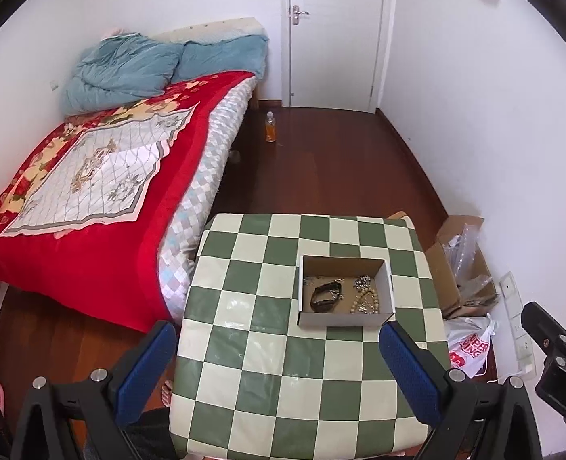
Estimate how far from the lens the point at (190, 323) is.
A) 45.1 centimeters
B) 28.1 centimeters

A

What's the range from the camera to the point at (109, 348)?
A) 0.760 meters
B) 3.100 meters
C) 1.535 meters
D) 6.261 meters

A

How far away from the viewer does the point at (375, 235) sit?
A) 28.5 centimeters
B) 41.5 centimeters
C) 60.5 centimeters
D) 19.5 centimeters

C

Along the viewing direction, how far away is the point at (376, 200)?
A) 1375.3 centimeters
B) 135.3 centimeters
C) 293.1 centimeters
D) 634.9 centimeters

B

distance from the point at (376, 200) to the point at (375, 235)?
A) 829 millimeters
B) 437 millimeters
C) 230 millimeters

A

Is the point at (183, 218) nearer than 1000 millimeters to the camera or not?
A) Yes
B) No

A

